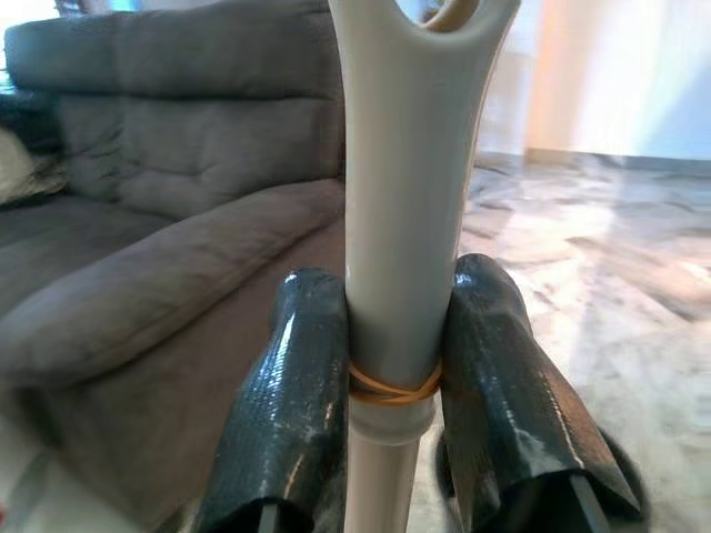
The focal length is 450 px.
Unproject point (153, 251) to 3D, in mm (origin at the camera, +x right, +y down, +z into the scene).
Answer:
(-376, -25, 828)

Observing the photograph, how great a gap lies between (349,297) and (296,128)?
3.044ft

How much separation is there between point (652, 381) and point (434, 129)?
132.8cm

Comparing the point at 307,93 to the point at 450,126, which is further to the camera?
the point at 307,93

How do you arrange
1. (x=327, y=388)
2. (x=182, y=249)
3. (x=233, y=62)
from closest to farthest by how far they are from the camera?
(x=327, y=388) < (x=182, y=249) < (x=233, y=62)

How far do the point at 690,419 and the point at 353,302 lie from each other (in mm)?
1253

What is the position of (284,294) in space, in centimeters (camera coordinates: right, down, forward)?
(-1.4, 0.6, 8.7)

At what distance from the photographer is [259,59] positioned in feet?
3.106

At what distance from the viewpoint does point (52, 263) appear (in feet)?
3.018

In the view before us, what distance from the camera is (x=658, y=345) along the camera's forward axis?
1.242 meters

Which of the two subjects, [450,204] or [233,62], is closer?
[450,204]

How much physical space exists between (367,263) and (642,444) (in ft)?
3.793

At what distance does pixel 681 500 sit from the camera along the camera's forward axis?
2.856ft

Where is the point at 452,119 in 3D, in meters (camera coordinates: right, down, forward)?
(0.013, -0.021, 0.064)

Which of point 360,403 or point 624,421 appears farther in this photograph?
point 624,421

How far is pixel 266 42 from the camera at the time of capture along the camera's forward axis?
36.58 inches

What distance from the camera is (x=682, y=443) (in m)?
0.971

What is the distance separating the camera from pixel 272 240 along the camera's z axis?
0.860m

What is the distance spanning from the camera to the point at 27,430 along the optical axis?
85.2 centimetres

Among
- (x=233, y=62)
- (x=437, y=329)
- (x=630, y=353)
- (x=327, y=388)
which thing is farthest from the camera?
(x=630, y=353)

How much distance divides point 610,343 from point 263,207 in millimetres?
1026

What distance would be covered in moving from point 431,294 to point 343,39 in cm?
4.3

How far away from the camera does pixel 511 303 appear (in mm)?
82
